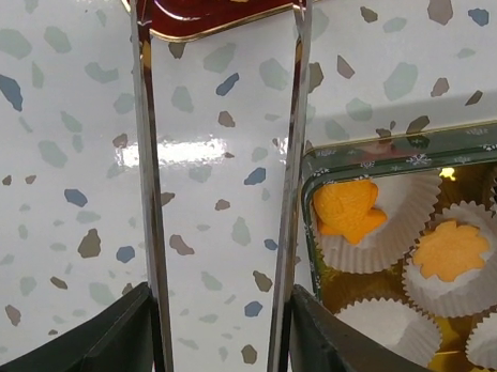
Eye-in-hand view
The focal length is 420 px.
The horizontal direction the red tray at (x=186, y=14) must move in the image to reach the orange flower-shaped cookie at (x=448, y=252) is right.
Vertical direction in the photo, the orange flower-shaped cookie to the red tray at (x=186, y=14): up.
